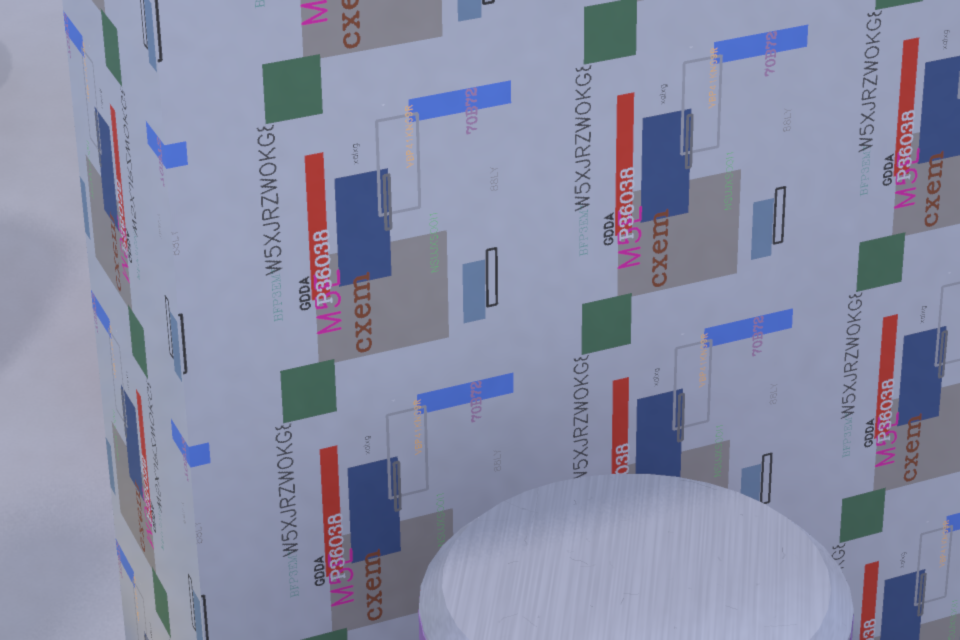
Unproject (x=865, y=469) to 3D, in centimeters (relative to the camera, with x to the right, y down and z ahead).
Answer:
(8.0, 3.1, 53.3)

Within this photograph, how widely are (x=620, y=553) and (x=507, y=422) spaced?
5.4cm

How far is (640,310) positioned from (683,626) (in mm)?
84

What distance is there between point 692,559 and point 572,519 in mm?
24

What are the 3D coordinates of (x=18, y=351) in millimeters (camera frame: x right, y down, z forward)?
(-131, 9, 728)

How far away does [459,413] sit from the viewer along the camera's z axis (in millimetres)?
484

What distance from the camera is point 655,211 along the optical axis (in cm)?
48.1

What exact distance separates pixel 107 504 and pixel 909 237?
243 millimetres

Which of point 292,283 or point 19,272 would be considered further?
point 19,272

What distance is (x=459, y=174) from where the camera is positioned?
1.510ft

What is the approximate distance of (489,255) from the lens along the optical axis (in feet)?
1.544

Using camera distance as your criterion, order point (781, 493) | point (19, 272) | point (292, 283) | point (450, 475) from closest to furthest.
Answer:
1. point (292, 283)
2. point (450, 475)
3. point (781, 493)
4. point (19, 272)

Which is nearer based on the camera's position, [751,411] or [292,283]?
[292,283]

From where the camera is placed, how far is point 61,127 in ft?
2.817

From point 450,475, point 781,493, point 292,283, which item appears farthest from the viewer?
point 781,493

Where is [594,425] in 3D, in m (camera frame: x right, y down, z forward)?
(0.022, 0.020, 0.499)

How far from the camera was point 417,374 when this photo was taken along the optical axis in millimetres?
476

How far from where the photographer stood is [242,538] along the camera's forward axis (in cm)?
47.7

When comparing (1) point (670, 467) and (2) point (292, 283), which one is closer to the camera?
(2) point (292, 283)

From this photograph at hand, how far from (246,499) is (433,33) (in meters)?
0.094

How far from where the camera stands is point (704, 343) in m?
0.500

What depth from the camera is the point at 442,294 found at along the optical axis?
18.52 inches

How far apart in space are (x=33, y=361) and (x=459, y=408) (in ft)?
0.881
